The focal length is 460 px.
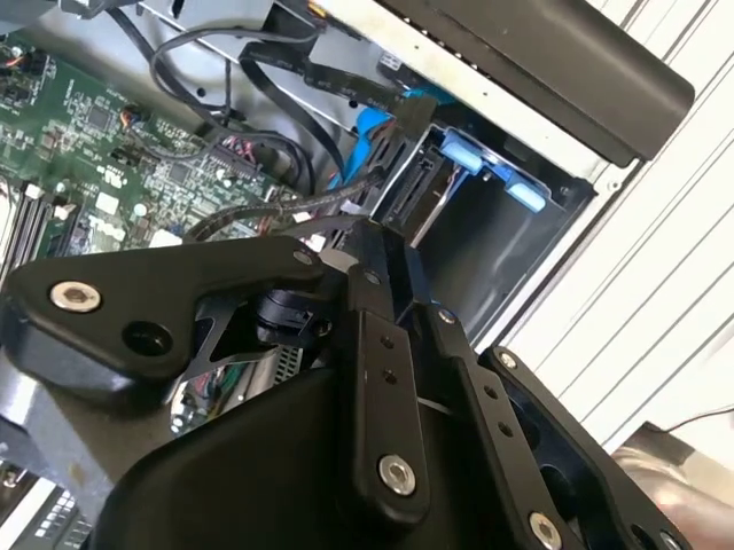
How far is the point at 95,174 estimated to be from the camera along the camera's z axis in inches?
12.30

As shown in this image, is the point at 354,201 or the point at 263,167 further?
the point at 263,167

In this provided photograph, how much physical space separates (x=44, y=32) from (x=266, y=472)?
0.346 metres

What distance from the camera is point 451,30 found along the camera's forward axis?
14.8 centimetres

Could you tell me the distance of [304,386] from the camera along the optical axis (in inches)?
3.30

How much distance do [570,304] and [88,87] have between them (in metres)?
0.386

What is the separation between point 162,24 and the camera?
28.5cm

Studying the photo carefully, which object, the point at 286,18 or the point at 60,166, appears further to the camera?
the point at 60,166

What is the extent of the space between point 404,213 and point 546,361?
0.266 m

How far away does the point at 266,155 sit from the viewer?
0.314 m

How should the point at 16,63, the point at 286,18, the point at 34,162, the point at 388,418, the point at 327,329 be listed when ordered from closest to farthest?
the point at 388,418, the point at 327,329, the point at 286,18, the point at 16,63, the point at 34,162

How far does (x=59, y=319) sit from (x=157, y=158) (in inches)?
10.88

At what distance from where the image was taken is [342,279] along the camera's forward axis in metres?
0.119

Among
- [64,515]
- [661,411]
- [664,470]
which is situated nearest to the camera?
[64,515]

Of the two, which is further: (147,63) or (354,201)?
(147,63)

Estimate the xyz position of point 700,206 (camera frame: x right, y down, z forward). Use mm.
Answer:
(252, -50, 338)

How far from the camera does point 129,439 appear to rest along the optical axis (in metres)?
0.065

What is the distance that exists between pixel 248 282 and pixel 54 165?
29.6 cm

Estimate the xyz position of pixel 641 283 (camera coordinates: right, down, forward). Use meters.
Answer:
(0.223, 0.009, 0.364)

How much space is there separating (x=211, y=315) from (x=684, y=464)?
0.645 metres

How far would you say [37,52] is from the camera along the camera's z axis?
0.921ft

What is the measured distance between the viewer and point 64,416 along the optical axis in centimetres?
6.3

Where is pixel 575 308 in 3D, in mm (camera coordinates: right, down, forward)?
(173, 30, 374)
